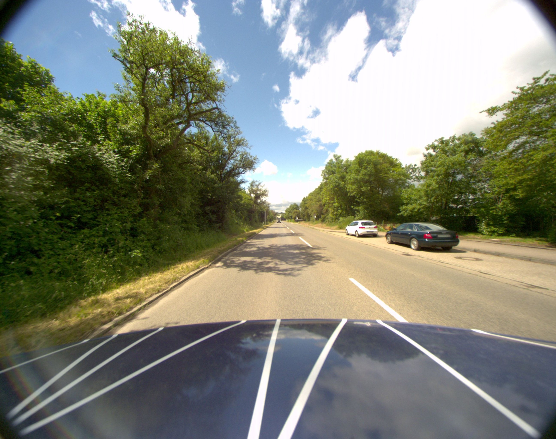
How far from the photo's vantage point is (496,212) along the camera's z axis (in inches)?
687

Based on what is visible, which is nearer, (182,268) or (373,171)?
(182,268)

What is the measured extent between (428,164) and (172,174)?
83.8ft

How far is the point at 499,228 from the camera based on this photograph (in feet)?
57.9

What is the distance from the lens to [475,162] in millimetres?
21431

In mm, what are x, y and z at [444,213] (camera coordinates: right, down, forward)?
(19368, -1002, 22869)

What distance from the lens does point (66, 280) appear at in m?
4.75

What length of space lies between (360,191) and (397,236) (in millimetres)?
19394

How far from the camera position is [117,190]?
692cm

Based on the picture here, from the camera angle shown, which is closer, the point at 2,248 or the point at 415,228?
the point at 2,248

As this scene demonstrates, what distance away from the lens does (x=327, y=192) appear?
36428 millimetres

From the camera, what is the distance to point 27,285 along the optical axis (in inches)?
170

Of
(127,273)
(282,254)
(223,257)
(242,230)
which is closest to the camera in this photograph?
(127,273)

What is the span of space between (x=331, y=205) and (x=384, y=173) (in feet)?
33.0

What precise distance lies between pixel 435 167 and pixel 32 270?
2880 cm

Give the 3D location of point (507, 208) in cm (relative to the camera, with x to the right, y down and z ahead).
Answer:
(1973, -111, 1685)

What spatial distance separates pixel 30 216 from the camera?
15.2 feet

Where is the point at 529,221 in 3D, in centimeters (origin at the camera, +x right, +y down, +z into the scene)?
(2685, 0, 2093)

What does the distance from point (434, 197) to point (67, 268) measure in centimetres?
2776

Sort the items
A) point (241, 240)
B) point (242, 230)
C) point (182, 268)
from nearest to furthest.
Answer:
1. point (182, 268)
2. point (241, 240)
3. point (242, 230)

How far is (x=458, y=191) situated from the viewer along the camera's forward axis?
21404 mm

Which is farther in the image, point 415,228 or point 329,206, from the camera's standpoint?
point 329,206

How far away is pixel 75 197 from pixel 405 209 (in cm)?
2852
